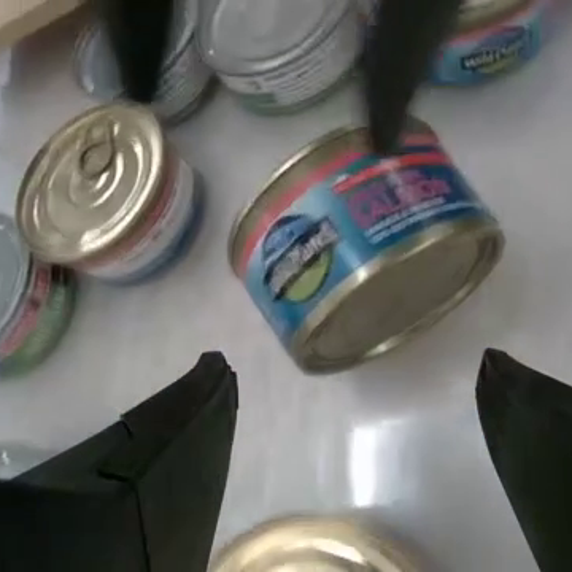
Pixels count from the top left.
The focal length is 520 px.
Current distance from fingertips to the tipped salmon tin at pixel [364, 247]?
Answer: 4.3 centimetres
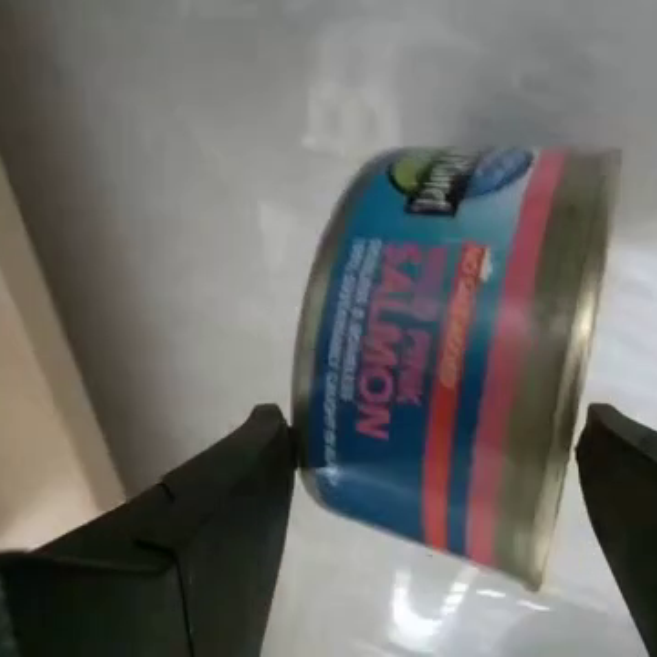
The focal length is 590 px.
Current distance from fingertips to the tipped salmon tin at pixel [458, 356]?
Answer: 2.8 centimetres
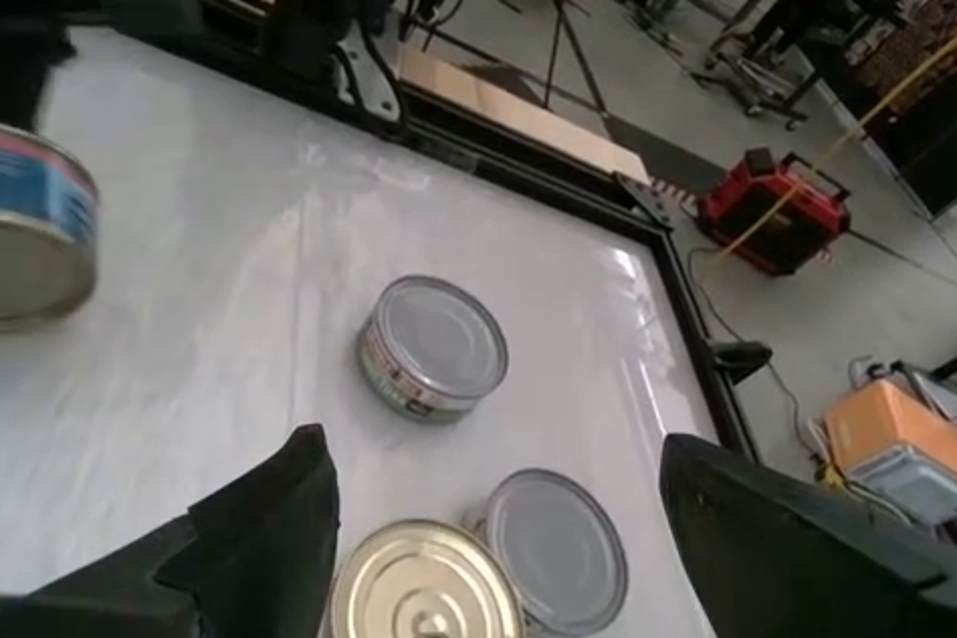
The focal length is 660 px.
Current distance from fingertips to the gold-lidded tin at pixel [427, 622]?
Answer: 17.5 centimetres
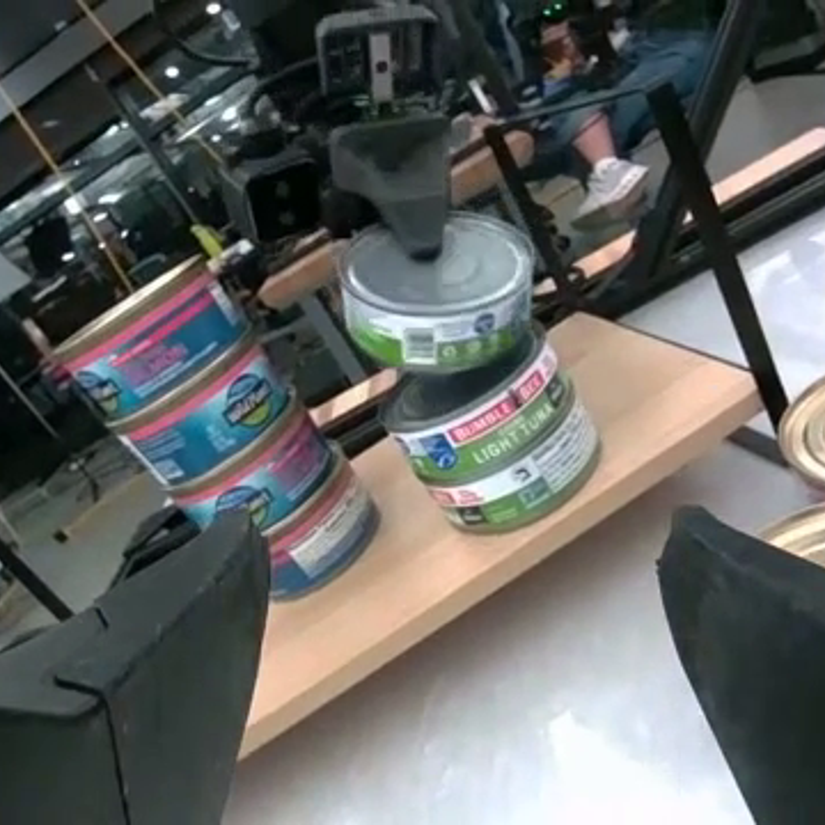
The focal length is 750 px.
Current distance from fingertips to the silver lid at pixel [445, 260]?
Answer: 23.6 centimetres
